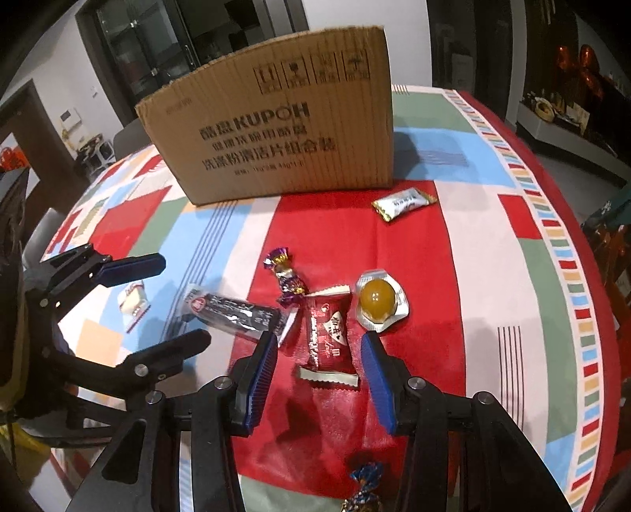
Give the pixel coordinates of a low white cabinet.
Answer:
(566, 140)

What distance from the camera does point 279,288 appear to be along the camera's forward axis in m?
0.183

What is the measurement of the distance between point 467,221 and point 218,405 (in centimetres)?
21.8

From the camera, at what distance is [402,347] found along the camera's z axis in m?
0.141

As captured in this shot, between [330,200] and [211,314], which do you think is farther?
[330,200]

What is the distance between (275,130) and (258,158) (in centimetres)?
3.6

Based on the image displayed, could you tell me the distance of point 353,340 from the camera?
150mm

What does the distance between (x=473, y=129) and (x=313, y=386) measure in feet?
1.310

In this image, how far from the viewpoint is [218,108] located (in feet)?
0.510

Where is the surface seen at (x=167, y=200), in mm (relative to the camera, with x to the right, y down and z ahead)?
(-230, -108, 306)

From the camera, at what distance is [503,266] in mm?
152

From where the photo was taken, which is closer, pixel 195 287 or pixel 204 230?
pixel 195 287

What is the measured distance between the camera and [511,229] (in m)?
0.167

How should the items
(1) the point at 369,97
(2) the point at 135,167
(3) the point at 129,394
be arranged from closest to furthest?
1. (3) the point at 129,394
2. (1) the point at 369,97
3. (2) the point at 135,167

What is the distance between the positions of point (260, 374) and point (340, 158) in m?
0.179

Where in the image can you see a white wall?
(334,15)

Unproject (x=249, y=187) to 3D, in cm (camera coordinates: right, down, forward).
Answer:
(-7.2, -8.7, 23.4)

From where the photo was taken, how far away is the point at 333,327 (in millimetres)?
138

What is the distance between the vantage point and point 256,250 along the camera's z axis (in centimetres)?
20.8
